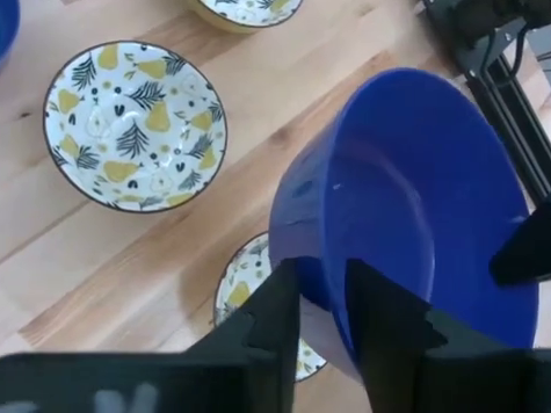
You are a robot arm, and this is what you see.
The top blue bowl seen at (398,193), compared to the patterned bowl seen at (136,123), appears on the right side in the image.
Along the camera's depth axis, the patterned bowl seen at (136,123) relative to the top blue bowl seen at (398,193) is farther.
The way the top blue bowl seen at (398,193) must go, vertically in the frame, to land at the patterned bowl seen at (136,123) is up.
